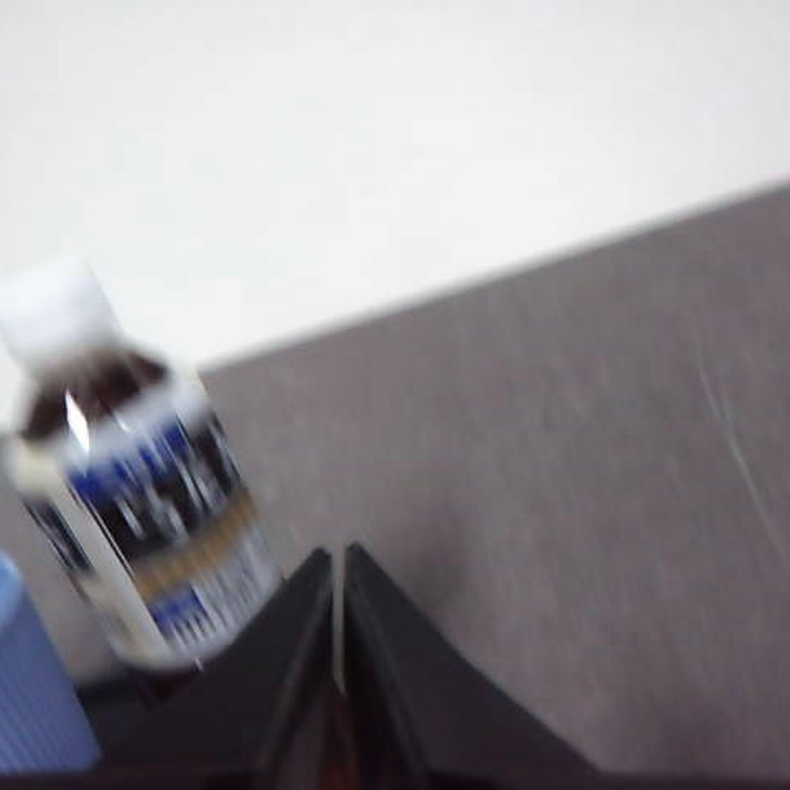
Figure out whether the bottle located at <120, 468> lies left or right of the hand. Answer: left
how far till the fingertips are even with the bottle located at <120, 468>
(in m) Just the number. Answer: 0.078
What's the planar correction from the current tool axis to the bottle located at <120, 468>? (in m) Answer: 0.059 left / 0.020 down
